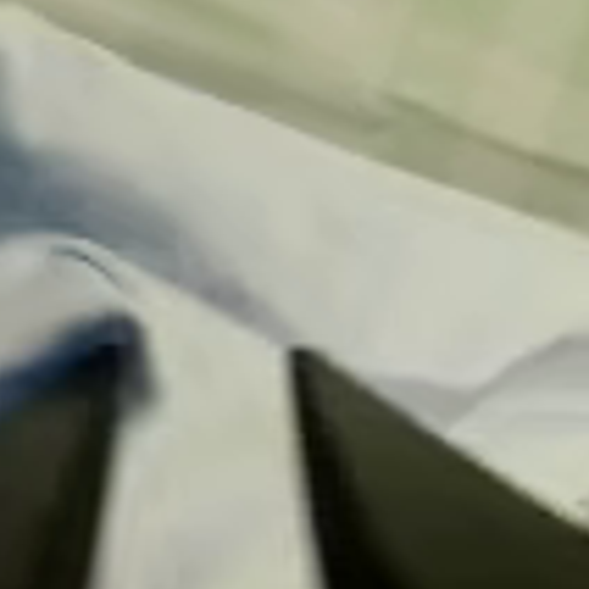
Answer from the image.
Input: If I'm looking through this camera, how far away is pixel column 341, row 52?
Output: 11.6 inches
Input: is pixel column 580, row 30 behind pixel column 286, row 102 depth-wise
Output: yes
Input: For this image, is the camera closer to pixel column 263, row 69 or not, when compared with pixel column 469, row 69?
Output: yes
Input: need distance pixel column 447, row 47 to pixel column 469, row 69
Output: 0.5 inches
